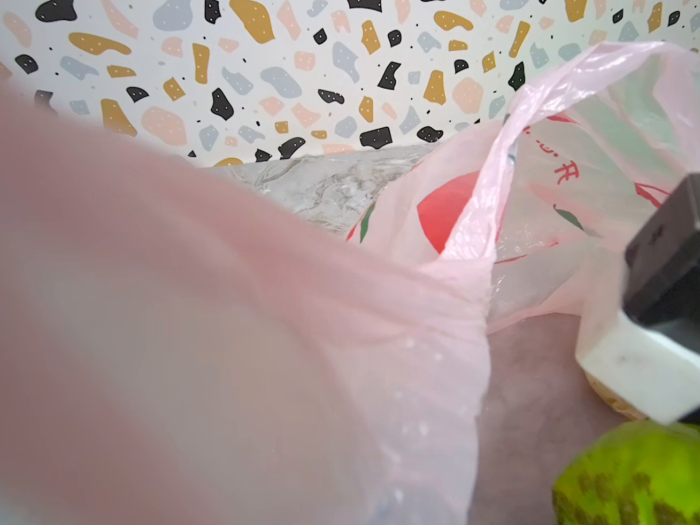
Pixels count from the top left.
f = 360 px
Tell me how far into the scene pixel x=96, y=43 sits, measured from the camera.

Roughly 20.7 in.

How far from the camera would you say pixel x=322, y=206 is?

Maybe 19.8 in.

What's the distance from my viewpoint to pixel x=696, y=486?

It's about 3.6 in away.

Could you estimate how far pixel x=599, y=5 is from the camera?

It's about 21.2 in away.

